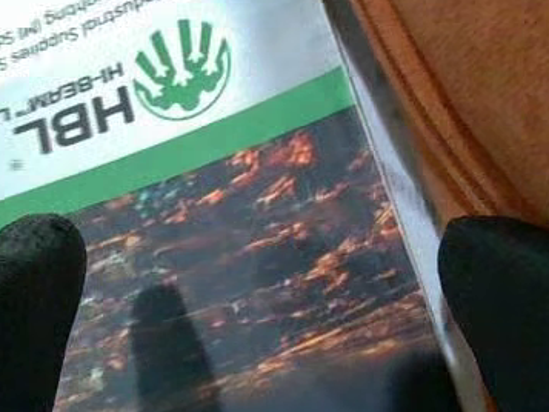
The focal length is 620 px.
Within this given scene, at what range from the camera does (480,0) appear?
0.090 meters

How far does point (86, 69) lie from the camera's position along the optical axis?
153 millimetres

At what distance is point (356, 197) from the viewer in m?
0.142

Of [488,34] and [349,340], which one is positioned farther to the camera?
[349,340]

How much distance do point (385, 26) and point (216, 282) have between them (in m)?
0.067

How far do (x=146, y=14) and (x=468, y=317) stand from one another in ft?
0.345

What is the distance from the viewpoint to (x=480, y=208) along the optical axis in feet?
0.396

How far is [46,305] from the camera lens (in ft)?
0.273

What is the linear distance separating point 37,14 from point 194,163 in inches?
2.38

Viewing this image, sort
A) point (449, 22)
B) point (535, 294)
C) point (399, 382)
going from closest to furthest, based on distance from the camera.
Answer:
point (535, 294) → point (449, 22) → point (399, 382)

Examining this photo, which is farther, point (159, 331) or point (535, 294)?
point (159, 331)

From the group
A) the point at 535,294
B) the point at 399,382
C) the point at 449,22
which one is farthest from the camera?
the point at 399,382

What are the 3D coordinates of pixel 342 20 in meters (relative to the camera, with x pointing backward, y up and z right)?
(-0.149, 0.044, 0.016)

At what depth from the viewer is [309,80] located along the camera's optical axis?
147mm

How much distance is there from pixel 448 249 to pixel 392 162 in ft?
0.141

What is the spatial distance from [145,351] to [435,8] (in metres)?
0.095

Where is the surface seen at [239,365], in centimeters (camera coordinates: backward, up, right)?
(-14.0, -3.6, -0.8)

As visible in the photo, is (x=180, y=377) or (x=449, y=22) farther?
(x=180, y=377)

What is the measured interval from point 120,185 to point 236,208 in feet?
0.095

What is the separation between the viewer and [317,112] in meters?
0.146

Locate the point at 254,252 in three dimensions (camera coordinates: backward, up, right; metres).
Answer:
(-0.143, -0.011, -0.005)

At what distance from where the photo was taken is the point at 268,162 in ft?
0.478

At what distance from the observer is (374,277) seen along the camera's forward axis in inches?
5.47
